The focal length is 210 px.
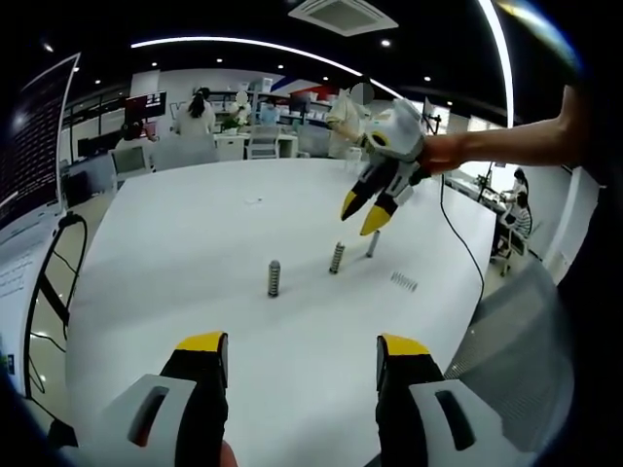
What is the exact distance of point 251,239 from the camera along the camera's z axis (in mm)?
405

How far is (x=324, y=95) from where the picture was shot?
5129 mm

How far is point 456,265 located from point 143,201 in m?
0.935

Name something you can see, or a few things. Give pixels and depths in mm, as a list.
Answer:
- loose spring [404, 280]: 354 mm

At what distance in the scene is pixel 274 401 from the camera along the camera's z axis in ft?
0.535

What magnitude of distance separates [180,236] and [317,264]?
11.50 inches

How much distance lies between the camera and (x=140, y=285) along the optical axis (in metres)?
0.249

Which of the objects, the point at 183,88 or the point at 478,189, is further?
the point at 183,88

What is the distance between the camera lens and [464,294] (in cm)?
33.5

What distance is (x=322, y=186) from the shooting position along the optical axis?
78.5 centimetres

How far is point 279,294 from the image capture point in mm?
295

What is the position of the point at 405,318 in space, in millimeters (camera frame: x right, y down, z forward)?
(153, 117, 277)

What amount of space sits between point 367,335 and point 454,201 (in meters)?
1.273

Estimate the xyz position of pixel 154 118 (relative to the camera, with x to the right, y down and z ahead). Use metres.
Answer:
(-2.155, -1.768, 1.900)

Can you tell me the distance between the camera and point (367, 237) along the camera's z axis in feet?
1.572

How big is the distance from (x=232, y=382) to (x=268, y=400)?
0.043 meters

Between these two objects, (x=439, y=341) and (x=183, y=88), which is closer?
(x=439, y=341)

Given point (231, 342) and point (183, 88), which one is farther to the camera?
point (183, 88)
